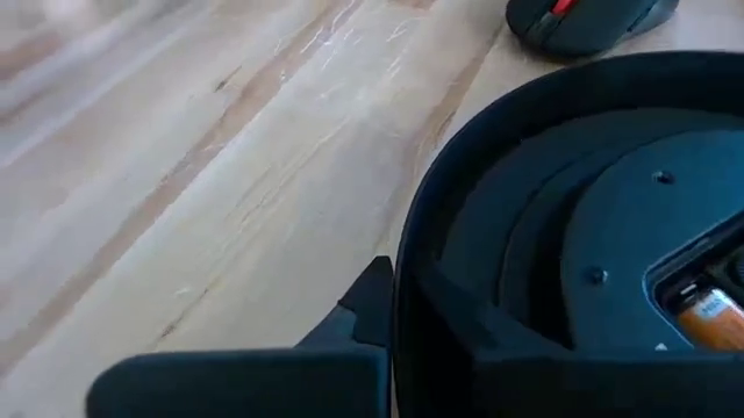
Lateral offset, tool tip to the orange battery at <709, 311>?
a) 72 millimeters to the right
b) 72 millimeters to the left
a)
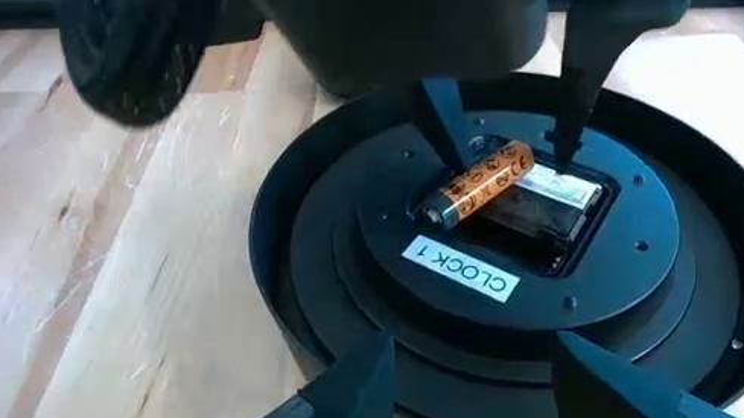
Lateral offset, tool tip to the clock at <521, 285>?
18 millimeters to the right
